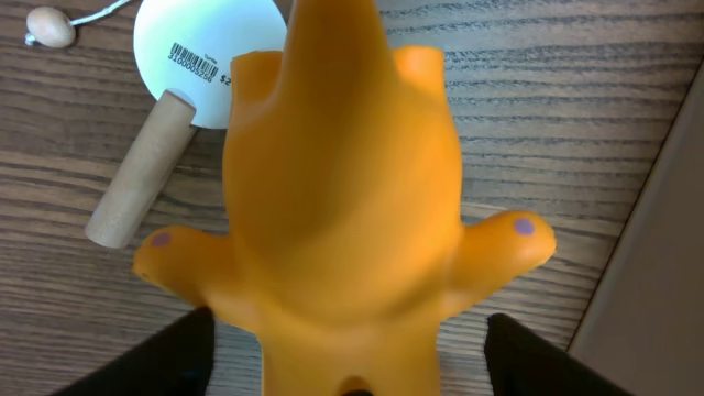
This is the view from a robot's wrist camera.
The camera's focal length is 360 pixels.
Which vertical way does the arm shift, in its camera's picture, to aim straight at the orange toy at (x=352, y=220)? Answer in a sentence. Going by the hand-eye camera, the hand must shift toward the orange toy at (x=352, y=220) up.
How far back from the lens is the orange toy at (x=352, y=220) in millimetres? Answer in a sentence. The distance between the camera and the orange toy at (x=352, y=220) comes out to 71 mm.
